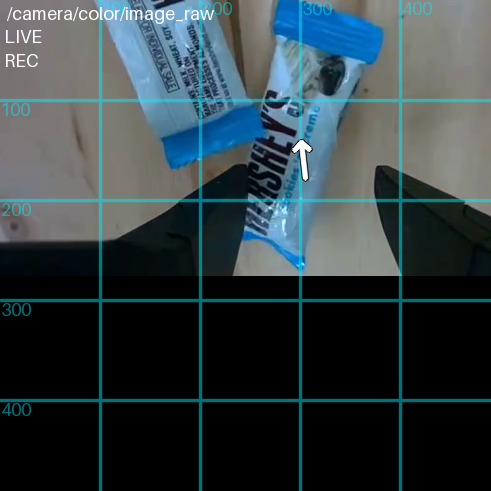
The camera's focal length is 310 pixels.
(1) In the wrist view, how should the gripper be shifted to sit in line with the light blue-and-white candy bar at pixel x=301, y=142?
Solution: 0.005 m left, 0.016 m up
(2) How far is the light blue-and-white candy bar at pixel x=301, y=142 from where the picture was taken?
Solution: 0.100 m
